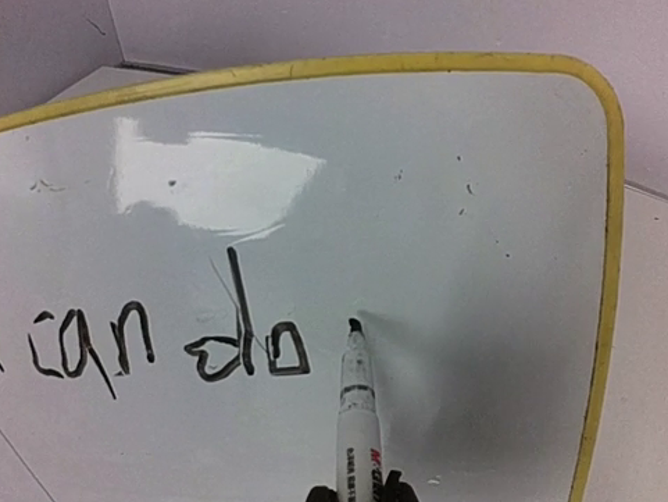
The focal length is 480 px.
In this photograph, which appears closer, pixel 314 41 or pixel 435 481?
pixel 435 481

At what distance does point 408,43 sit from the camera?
47.2 cm

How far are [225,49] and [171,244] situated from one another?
56.4 centimetres

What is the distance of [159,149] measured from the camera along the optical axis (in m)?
0.133

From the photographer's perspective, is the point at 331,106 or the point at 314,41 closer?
the point at 331,106

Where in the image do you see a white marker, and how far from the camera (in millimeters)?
(357,397), 107 millimeters

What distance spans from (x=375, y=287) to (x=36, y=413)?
0.145 meters

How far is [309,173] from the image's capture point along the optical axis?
130 mm

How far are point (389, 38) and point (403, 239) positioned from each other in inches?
16.36

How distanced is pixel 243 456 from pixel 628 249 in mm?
328

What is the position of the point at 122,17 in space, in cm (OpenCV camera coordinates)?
(-35.6, -39.1, 68.9)

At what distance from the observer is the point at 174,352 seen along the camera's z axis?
14.6 cm

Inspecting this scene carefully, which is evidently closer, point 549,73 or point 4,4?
point 549,73

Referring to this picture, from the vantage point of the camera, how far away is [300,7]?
1.675 feet

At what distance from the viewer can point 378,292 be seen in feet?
0.444

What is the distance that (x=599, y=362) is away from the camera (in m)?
0.132

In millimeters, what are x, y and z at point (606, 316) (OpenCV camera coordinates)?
(83, 19, 129)

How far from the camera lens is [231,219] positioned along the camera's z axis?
0.444 feet
